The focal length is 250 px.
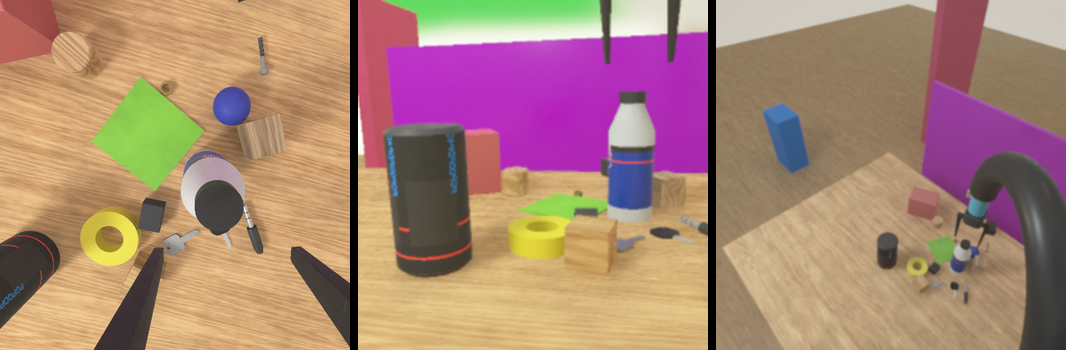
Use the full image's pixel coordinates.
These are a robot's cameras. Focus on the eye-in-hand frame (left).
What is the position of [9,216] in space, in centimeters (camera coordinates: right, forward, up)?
(-19.6, 31.6, -5.0)

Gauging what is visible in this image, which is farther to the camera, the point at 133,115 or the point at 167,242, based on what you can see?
the point at 167,242

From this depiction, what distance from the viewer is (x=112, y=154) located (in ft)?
0.959

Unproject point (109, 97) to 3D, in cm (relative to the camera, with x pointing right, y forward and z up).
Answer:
(-7.2, 28.5, 8.6)

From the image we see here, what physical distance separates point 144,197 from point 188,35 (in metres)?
0.187

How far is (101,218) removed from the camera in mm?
289

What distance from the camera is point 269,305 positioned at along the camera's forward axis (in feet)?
1.034

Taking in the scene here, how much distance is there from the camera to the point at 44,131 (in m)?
0.296

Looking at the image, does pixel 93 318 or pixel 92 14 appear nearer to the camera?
pixel 92 14

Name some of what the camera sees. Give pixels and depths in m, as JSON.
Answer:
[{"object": "bottle", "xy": [214, 194], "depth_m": 0.148}, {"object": "nut", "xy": [164, 84], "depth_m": 0.273}, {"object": "tile", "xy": [147, 134], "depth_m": 0.286}, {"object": "key", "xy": [177, 242], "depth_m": 0.305}, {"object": "plug", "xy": [253, 232], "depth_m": 0.287}, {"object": "ball", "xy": [232, 106], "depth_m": 0.239}]

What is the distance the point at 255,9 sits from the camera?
259 mm

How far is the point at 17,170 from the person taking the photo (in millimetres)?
306

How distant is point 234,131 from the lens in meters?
0.281

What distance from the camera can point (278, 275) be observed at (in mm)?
308

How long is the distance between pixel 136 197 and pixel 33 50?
0.185m

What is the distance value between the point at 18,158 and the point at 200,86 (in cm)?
22.4

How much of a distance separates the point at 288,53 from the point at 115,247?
0.299 metres
